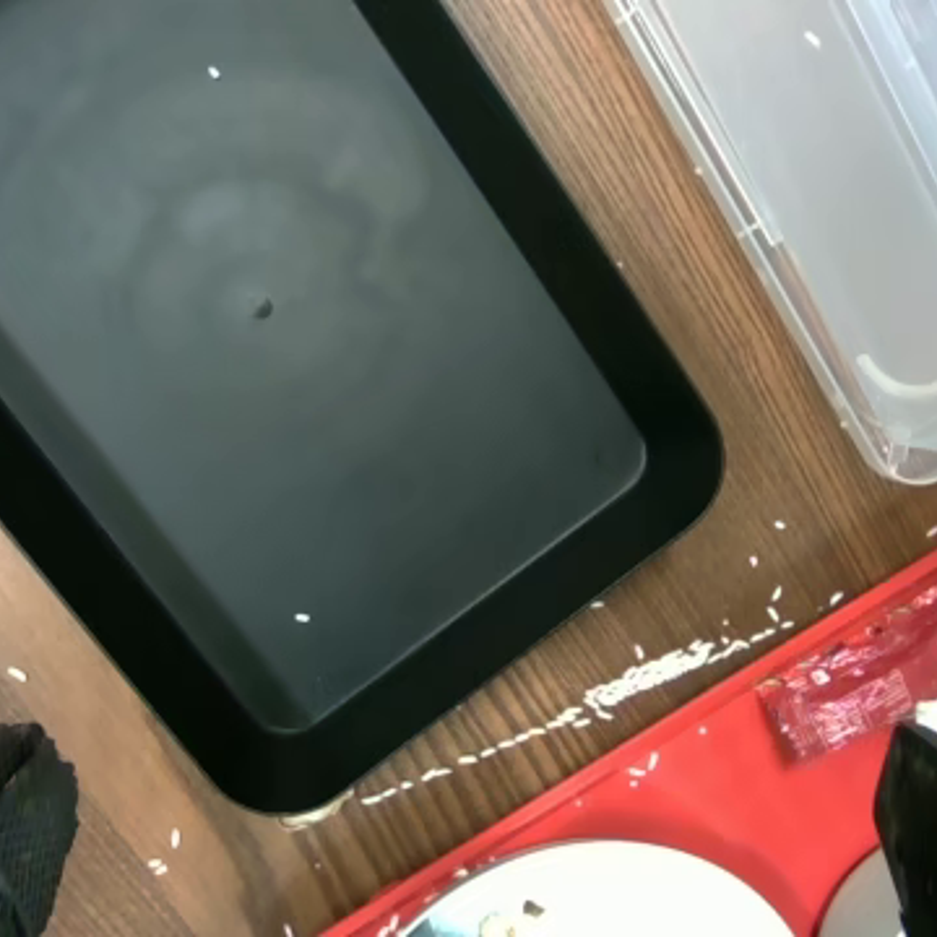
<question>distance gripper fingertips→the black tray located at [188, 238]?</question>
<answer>23.0 cm</answer>
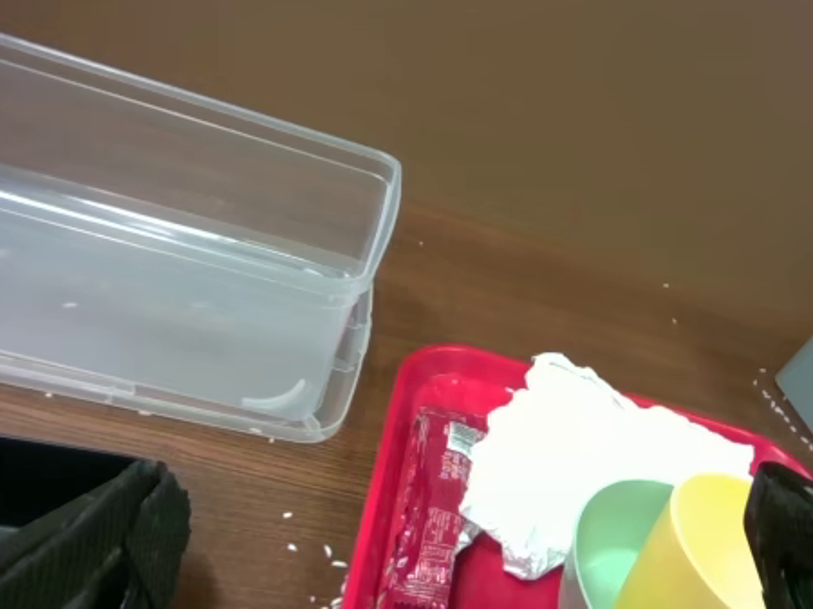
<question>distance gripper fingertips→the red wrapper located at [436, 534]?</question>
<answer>19.2 cm</answer>
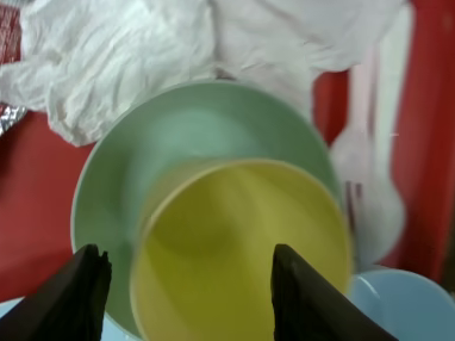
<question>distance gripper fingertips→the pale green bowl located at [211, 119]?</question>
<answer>11.3 cm</answer>
